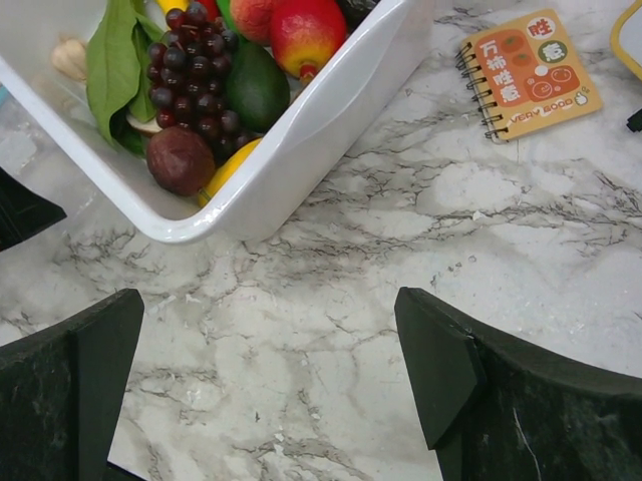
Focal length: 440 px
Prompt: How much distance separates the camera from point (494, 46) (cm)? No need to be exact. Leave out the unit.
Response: 39

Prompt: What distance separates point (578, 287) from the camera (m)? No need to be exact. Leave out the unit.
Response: 0.34

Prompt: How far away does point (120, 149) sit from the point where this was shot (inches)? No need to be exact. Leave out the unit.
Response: 16

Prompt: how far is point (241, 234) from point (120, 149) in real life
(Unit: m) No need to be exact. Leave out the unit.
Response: 0.15

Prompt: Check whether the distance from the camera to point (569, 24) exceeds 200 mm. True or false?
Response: True.

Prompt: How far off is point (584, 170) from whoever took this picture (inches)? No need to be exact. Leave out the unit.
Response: 14

